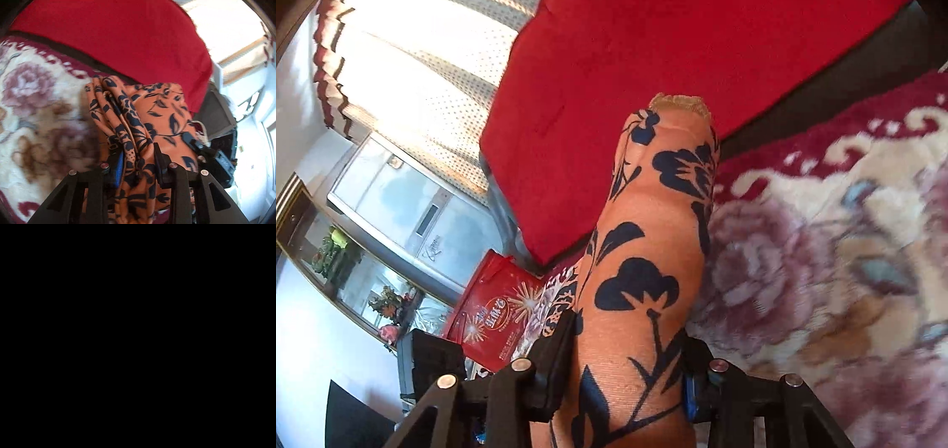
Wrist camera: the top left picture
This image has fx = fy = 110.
Quick one: depth of the spot at pixel column 120, row 138 in cm? Leave out the unit. 10.2
Determine the distance from the spot at pixel column 146, row 69 to the spot at pixel column 88, row 51. Measure in cm. Leave out the unit. 24.3
Is the spot at pixel column 96, row 59 at less than 20 centimeters from the camera? No.
Compared with the spot at pixel column 146, row 69, is the spot at pixel column 60, row 46 closer to the camera? Yes.
Between the spot at pixel column 123, row 52 and the spot at pixel column 88, row 51, what's closest to the camera? spot at pixel column 88, row 51
Please tell me the depth of the spot at pixel column 83, row 61 as seen from the camera. Measure in cm. Leave out the unit. 30.0
